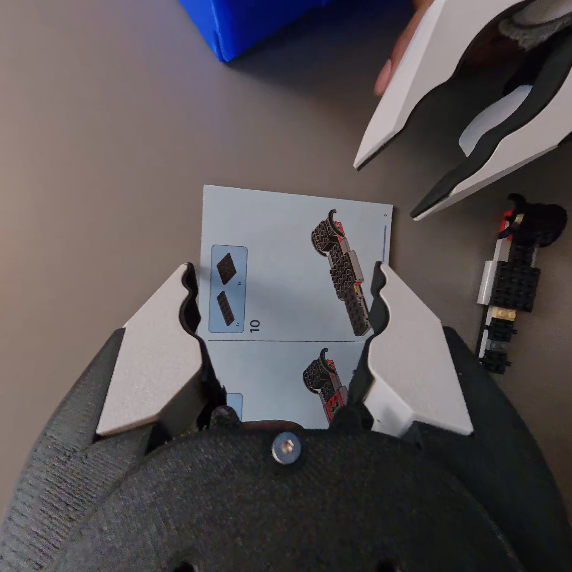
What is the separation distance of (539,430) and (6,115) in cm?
42.4

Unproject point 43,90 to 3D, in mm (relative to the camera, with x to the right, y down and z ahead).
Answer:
(-134, -108, 133)

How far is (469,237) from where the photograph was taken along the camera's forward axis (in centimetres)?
17.8

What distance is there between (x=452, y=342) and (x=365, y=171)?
0.422 ft

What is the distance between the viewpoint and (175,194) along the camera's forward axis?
0.480 ft

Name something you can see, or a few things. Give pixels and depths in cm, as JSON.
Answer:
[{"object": "blue parts box", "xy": [228, 289], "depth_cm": 15.4}, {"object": "instruction booklet", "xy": [294, 278], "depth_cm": 15.9}]

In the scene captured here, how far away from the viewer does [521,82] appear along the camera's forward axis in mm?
128

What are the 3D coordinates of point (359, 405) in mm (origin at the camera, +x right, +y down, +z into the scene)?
(23, 37, 76)

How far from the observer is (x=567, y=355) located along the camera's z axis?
198 mm

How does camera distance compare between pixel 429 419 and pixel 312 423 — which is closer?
pixel 429 419

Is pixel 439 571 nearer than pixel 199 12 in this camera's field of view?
Yes

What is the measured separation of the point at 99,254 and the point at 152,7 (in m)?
0.147

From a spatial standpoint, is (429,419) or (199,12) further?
(199,12)

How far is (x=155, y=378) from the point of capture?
0.225 ft

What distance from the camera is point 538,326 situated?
19.2 centimetres

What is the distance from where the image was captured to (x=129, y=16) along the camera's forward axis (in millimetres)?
138

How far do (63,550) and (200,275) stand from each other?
0.406 ft

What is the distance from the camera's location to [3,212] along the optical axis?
133 millimetres
